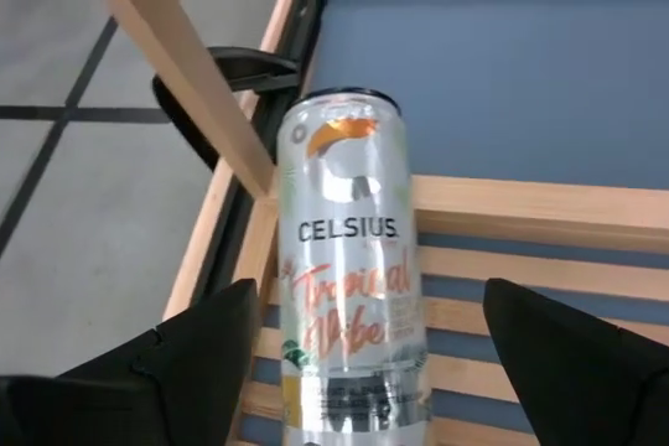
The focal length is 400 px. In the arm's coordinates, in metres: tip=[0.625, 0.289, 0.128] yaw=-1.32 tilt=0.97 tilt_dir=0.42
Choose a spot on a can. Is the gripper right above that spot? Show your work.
Can: pixel (353, 332)
Spot straight below the gripper: (386, 334)
Gap right in the image ≈ -0.010 m
Gap up in the image ≈ 0.001 m
Image right, in the arm's axes = (cos(yaw), sin(yaw)) = (cos(-1.32), sin(-1.32)) = (0.248, -0.969)
Image up, in the arm's axes = (-sin(yaw), cos(yaw)) = (0.969, 0.248)
Move = gap right × image right + gap up × image up = -0.010 × (0.248, -0.969) + 0.001 × (0.969, 0.248) = (-0.002, 0.010) m
Goal = tip + move = (0.625, 0.289) + (-0.002, 0.010) = (0.623, 0.299) m
Length of the move = √((-0.002)² + 0.010²) = 0.010 m
Lined up (within 0.02 m)? 0.010 < 0.02, so yes
